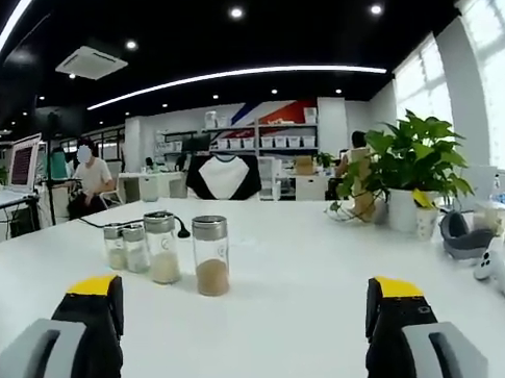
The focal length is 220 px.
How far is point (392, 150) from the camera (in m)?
0.53
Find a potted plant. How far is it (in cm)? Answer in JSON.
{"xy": [411, 167], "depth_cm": 46.2}
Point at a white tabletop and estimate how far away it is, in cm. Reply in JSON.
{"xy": [299, 276], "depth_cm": 36.1}
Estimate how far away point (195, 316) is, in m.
0.26
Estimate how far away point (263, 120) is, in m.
5.16
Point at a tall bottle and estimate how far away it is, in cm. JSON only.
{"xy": [210, 255], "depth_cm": 30.4}
